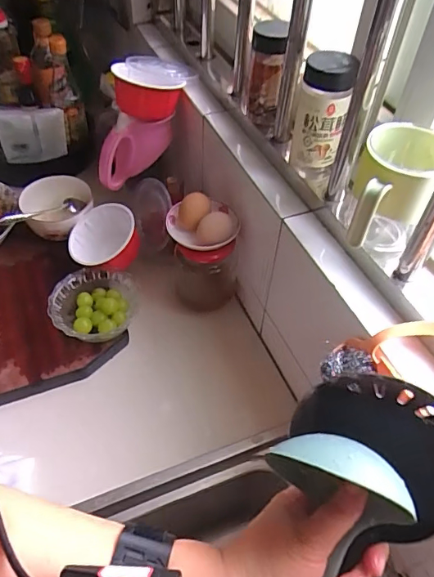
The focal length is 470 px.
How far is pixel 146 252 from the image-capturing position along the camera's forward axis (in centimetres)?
80.3

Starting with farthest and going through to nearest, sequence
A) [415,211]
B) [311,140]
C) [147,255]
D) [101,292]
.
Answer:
[147,255], [101,292], [311,140], [415,211]

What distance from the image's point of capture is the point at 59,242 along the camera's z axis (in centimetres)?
80.3

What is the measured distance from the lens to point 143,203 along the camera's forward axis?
0.79 meters

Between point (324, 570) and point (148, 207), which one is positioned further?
point (148, 207)

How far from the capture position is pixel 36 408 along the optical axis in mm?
640

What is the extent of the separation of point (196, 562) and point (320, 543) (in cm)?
8.0

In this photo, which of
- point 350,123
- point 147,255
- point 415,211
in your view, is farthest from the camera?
point 147,255

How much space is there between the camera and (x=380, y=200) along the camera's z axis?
0.43 meters

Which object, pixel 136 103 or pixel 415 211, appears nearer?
pixel 415 211

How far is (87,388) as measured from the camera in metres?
0.66

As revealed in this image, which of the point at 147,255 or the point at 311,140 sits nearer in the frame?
the point at 311,140

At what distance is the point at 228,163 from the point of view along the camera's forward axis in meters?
0.73

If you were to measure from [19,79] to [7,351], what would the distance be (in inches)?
22.58

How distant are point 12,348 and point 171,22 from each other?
2.136 feet

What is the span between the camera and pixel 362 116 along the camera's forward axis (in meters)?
0.46

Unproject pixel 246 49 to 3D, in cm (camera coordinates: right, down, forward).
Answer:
(4.1, -33.3, 65.0)

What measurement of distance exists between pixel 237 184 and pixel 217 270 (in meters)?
0.16

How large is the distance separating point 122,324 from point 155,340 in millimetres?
73

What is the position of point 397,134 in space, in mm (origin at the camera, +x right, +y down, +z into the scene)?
(170, -146, 449)

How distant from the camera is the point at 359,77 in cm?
43.7

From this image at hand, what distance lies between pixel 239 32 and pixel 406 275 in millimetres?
445

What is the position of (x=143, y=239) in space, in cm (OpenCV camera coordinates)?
(-12.9, -8.5, 81.4)
